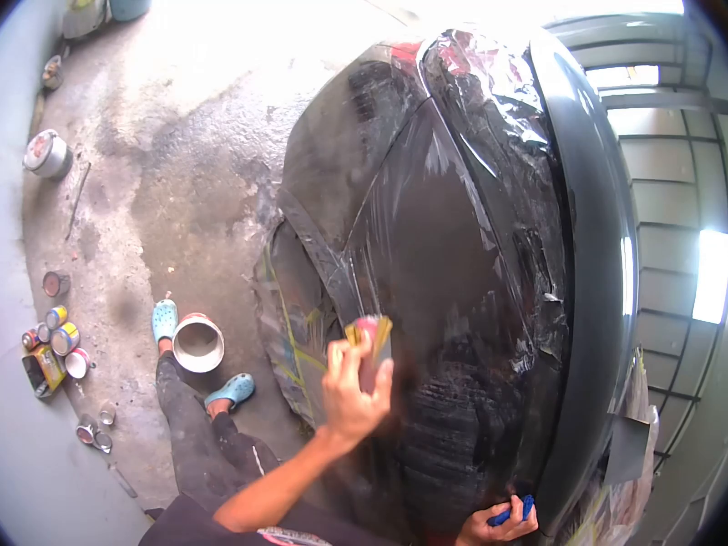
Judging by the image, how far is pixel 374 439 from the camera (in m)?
0.433

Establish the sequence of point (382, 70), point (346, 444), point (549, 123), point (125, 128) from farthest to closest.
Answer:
1. point (125, 128)
2. point (382, 70)
3. point (346, 444)
4. point (549, 123)

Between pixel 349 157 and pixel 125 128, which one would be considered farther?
pixel 125 128

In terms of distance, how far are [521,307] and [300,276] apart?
501 mm

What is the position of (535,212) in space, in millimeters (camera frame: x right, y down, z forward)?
(179, -64, 248)

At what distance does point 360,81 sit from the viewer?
0.367 metres

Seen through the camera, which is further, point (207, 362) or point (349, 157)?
point (207, 362)

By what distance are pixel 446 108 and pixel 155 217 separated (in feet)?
3.469

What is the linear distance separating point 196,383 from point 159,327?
0.272m

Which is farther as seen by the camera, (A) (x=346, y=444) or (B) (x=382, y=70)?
(B) (x=382, y=70)

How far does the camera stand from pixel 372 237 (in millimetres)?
373

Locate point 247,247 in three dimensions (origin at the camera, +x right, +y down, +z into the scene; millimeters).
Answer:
(-477, -106, 1085)

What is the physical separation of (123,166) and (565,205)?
4.219ft

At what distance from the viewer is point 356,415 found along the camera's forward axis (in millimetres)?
315

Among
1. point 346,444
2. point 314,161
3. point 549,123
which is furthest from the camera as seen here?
point 314,161

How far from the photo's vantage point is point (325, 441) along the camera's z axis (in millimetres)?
315

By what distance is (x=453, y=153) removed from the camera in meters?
0.293

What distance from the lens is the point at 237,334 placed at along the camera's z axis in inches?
43.85

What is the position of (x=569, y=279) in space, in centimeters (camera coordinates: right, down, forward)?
(22.7, 0.5, 24.8)

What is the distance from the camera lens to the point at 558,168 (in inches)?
9.37

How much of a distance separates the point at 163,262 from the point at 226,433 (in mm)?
685

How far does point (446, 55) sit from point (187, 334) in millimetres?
1116

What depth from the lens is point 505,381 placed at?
27.4 centimetres
